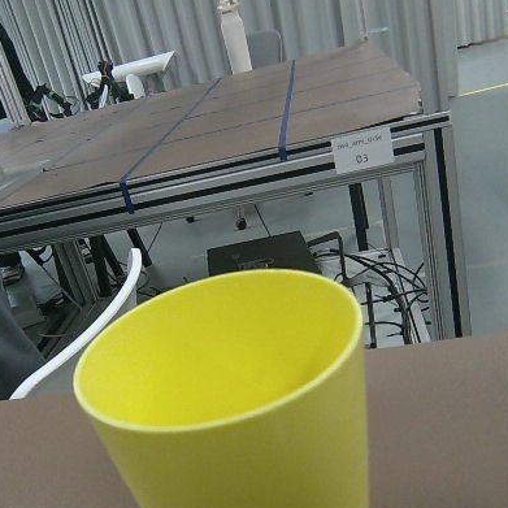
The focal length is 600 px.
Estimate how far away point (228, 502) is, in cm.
14.0
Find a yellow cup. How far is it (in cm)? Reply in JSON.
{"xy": [237, 417], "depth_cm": 13.0}
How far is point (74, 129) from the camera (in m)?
1.703
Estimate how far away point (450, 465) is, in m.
0.218
